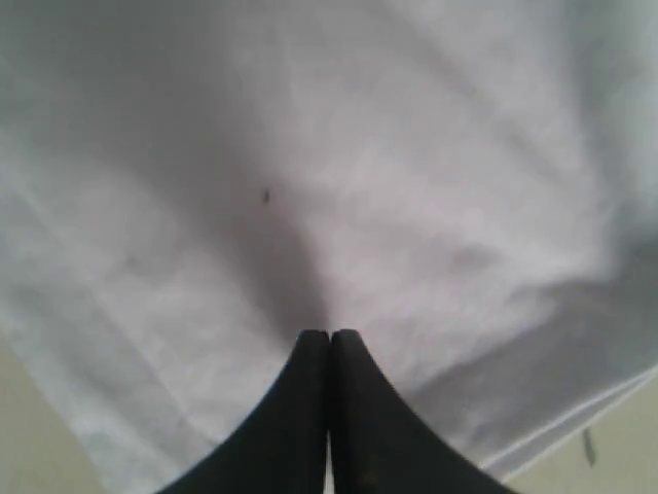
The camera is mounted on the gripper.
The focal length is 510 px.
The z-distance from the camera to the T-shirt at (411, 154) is 12.7 centimeters.
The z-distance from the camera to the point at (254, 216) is 12.9 centimeters.
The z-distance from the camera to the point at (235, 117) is 12.8 centimeters.
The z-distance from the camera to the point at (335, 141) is 12.7 centimeters.
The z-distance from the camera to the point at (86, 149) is 13.0 centimeters.
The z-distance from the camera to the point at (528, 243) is 12.6 centimeters.
